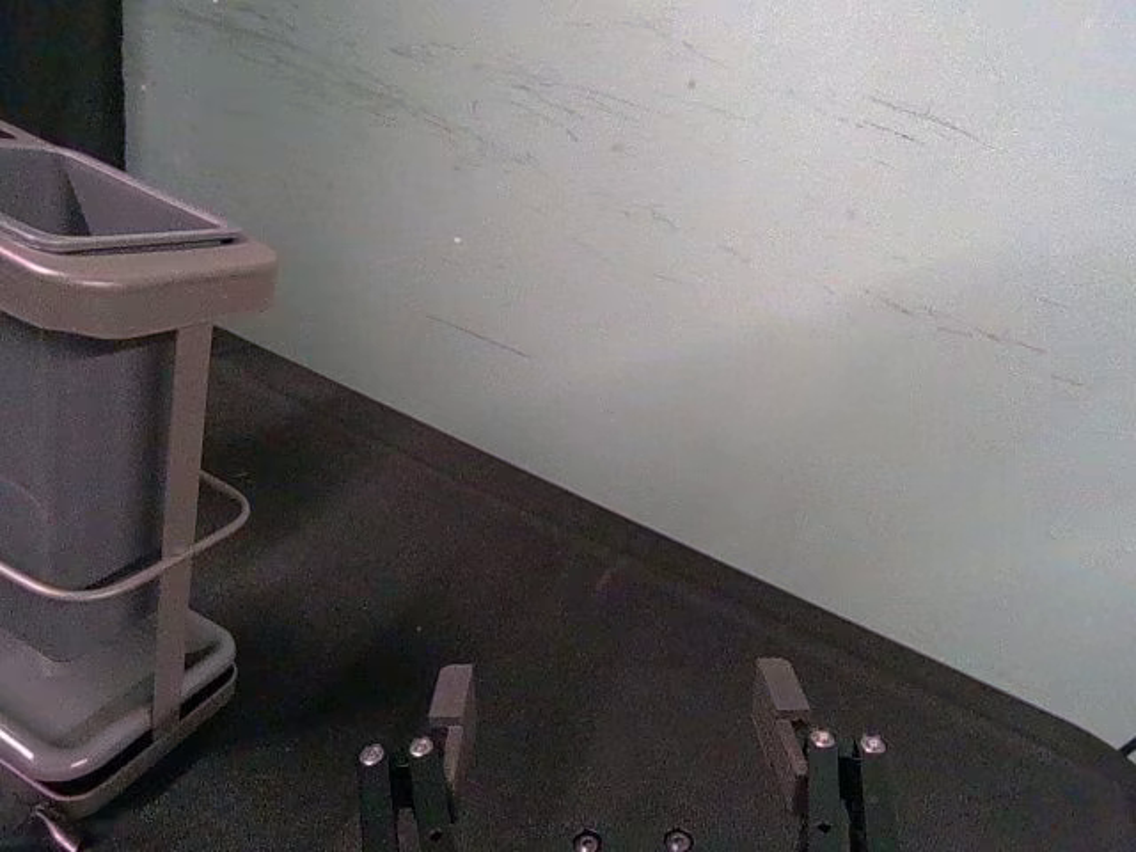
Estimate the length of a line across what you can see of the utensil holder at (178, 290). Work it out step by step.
True span ≈ 17.2 cm
Edge pixels: (138, 181), (138, 778)
Span in the image = 778 - 181 = 597 px
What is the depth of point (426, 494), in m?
0.386
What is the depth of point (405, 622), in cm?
29.9
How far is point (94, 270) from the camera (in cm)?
13.2
